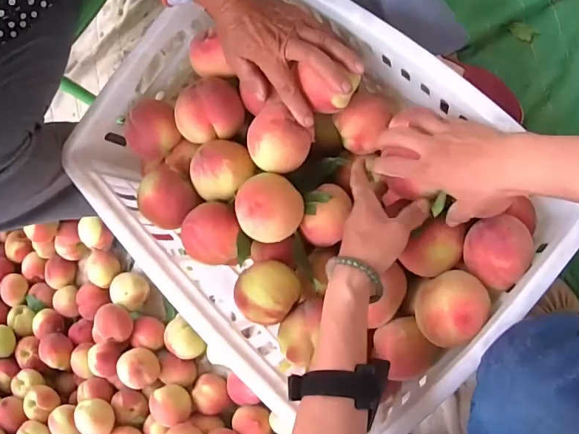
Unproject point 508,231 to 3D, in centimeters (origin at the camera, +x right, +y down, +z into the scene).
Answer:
(21.3, 1.6, 40.6)

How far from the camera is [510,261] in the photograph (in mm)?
403

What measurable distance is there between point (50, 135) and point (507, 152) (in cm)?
50.7

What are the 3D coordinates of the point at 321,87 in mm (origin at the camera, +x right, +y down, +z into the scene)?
(34, -132, 455)

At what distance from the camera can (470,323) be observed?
397 mm

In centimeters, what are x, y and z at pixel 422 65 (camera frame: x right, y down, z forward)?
(13.2, -14.5, 41.2)

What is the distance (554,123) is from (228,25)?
1.730 feet

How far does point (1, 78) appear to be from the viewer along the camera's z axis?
0.43 metres

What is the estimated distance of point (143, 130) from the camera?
53.0 centimetres

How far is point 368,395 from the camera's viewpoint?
33.6 cm

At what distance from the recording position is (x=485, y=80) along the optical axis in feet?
2.12

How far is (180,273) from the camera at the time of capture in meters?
0.47

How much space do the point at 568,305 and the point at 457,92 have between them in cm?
40.8

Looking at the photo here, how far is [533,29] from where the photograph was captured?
0.65 metres

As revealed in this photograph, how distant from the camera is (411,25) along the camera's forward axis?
471mm
